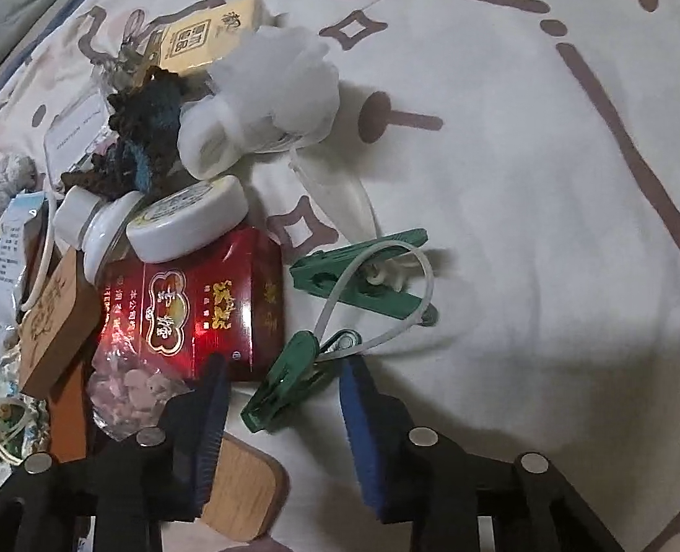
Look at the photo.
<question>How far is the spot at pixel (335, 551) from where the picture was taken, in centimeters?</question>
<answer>12.0cm</answer>
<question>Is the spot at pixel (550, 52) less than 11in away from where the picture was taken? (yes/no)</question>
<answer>yes</answer>
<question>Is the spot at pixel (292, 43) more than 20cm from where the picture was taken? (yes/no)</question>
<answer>no</answer>
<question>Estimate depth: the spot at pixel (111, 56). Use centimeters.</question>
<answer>21.6cm</answer>
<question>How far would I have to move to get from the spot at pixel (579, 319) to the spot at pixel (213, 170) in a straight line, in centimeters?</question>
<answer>15.2cm</answer>
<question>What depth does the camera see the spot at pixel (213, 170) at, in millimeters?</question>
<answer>149mm</answer>
